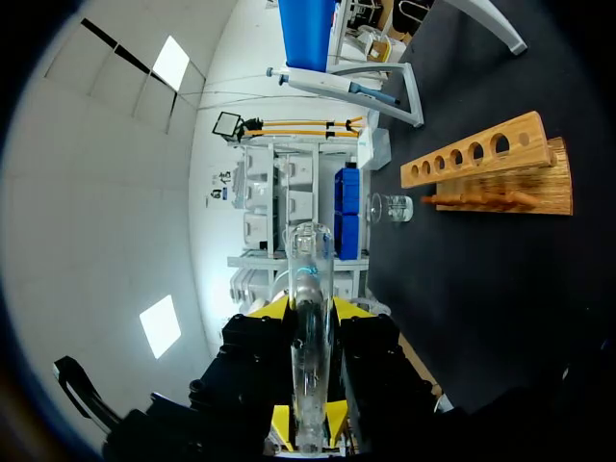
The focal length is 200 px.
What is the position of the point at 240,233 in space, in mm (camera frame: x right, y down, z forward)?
(-896, 109, 2419)

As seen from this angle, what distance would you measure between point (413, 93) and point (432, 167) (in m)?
0.254

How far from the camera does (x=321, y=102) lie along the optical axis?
2.282 metres

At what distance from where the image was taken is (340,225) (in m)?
2.182

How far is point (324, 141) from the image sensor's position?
177.9 centimetres

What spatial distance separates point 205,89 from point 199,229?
82.92 inches

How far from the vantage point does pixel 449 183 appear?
25.8 cm

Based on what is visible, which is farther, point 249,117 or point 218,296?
point 218,296

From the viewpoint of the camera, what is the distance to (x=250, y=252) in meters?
2.243

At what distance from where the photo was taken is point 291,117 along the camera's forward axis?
2300mm

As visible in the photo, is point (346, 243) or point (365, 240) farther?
point (365, 240)

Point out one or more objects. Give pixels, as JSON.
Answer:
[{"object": "wall", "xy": [126, 192]}]

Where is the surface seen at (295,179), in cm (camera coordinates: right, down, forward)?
(-14.5, -40.3, 178.6)

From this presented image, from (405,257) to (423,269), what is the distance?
9.0 cm

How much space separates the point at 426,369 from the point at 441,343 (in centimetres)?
8.1

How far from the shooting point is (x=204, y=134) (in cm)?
230.9

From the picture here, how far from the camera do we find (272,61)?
2.227 m

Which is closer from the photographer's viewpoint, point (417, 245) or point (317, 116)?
point (417, 245)
